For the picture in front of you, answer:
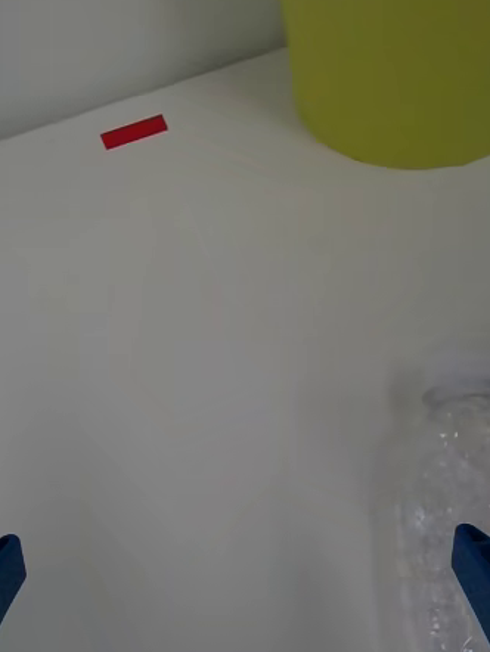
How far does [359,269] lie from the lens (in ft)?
1.088

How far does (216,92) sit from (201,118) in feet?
0.097

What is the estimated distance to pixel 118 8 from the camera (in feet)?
1.309

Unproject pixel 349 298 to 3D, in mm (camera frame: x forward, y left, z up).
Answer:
(320, -57, 14)

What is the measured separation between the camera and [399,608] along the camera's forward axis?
0.222m

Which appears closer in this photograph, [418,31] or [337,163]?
[418,31]

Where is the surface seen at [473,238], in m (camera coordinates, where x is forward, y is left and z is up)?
(0.336, -0.130, 0.049)

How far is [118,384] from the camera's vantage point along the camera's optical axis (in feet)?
0.995

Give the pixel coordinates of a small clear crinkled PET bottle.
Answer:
(446, 604)

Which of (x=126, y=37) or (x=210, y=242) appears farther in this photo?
(x=126, y=37)

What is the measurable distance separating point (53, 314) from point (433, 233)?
224 millimetres

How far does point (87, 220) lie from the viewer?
375 millimetres

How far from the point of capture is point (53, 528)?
25.9cm

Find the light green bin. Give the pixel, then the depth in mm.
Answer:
[430, 42], 297 mm

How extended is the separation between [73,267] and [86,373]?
7.8 centimetres

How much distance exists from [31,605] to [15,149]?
1.028 feet

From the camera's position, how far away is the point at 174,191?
0.382 meters

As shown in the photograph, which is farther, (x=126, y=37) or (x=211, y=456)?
(x=126, y=37)

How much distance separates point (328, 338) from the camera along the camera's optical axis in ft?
1.006
